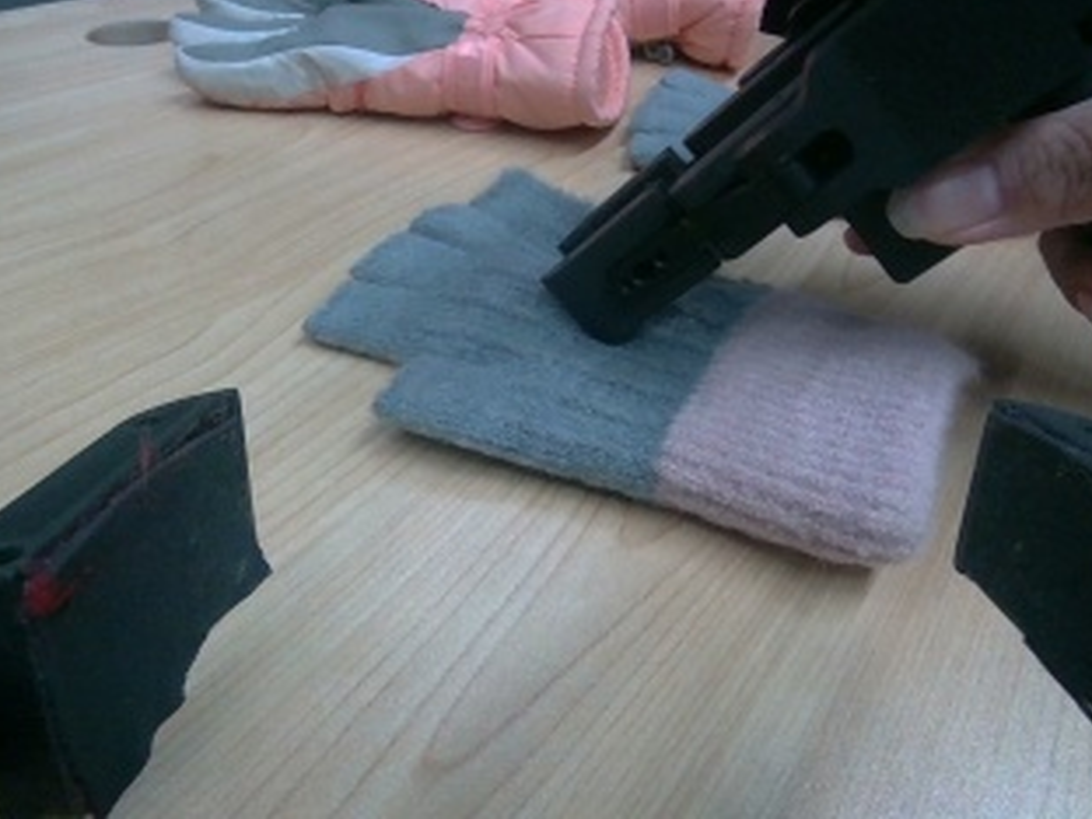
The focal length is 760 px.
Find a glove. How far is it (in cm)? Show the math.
Location: (582, 376)
Edges: (358, 266), (939, 460)
Apparent span = √((939 − 358)² + (460 − 266)²) = 613 px
Actual span ≈ 15.6 cm
Depth = focal length × actual span / apparent span = 760 × 15.6 / 613 = 19.3 cm
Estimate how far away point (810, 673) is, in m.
0.138
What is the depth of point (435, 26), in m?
0.308
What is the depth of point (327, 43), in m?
0.306
